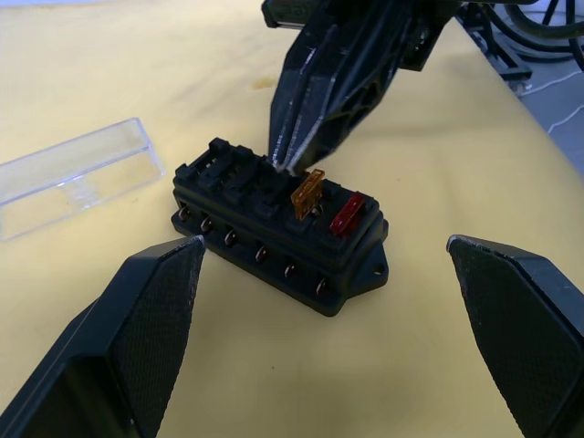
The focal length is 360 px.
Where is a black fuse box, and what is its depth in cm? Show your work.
Pixel: (232, 196)
Opposite edges: (187, 165), (387, 278)
Size in pixels = √((387 − 187)² + (278 − 165)²) = 230 px
Real size ≈ 10.4 cm
Depth = focal length × real size / size in pixels = 360 × 10.4 / 230 = 16.3 cm
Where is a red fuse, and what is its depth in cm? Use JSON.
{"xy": [345, 218], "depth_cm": 13.4}
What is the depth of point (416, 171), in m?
0.193
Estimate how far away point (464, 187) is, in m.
0.183
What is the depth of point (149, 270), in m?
0.072
